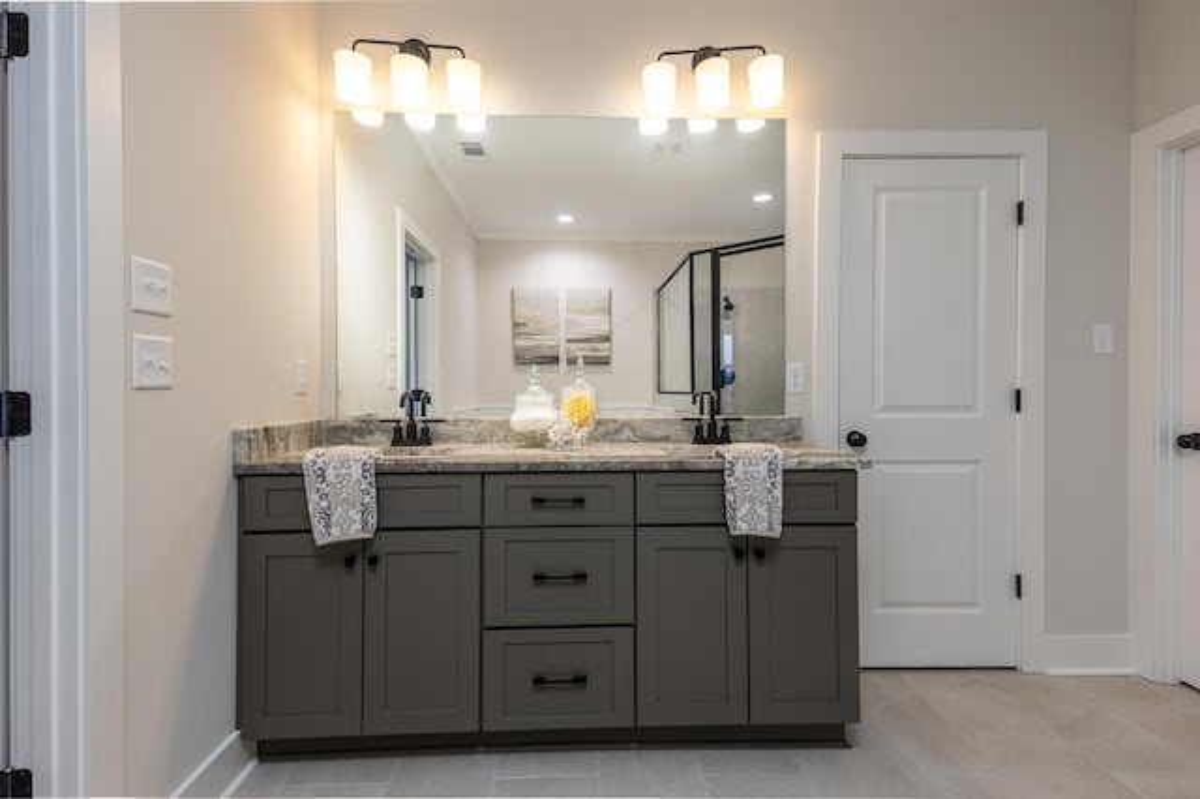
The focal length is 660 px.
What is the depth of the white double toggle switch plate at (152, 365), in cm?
149.4
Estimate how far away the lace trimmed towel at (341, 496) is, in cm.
186.0
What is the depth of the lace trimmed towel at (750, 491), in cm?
190.7
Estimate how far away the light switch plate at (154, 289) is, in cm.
149.1
